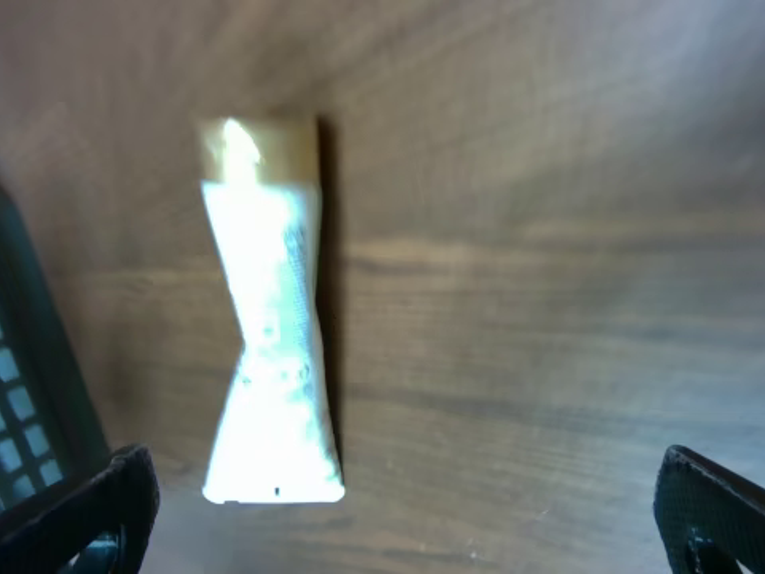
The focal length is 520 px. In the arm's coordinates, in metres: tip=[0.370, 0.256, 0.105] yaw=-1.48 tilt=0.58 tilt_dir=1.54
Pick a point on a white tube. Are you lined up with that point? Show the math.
White tube: pixel (274, 456)
Going straight down, the gripper lands at: (579, 289)
Offset right in the picture ≈ -0.131 m
Offset up in the picture ≈ -0.110 m
Picture right, in the arm's axes = (cos(yaw), sin(yaw)) = (cos(-1.48), sin(-1.48)) = (0.091, -0.996)
Picture up, in the arm's axes = (-sin(yaw), cos(yaw)) = (0.996, 0.091)
Move = offset right * picture right + offset up * picture up = -0.131 * (0.091, -0.996) + (-0.110) * (0.996, 0.091) = (-0.121, 0.120) m
New position = tip + move = (0.370, 0.256) + (-0.121, 0.120) = (0.249, 0.376) m
Length of the move = sqrt((-0.121)^2 + 0.120^2) = 0.170 m
Lined up (within 0.02 m)? 0.170 >= 0.02, so no
